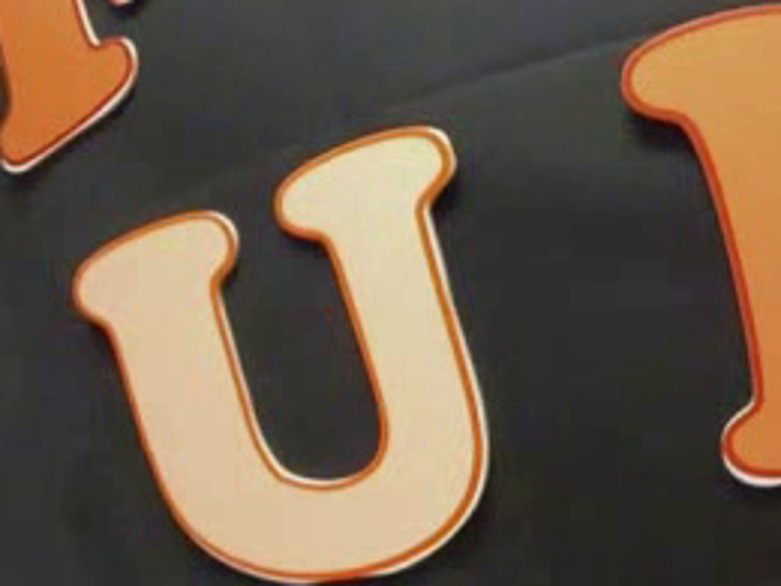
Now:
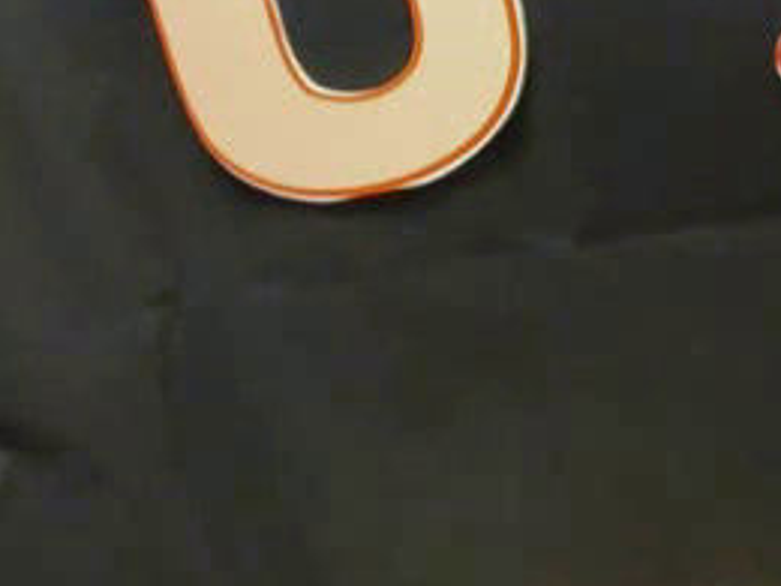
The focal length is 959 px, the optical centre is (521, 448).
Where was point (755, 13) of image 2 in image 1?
[699, 395]
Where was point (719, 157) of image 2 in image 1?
[667, 540]
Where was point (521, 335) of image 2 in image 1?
out of view
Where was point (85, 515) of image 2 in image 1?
out of view
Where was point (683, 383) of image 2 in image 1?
out of view
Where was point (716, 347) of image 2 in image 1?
out of view
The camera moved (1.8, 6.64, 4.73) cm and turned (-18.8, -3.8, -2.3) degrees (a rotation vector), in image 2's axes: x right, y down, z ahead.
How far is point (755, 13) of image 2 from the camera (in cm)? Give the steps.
Match in image 1: (699, 395)
Lens distortion: too large to triangulate
Depth ≈ 48.0 cm
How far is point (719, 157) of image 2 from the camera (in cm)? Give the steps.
Match in image 1: (667, 540)
Lens distortion: too large to triangulate
Depth ≈ 53.2 cm
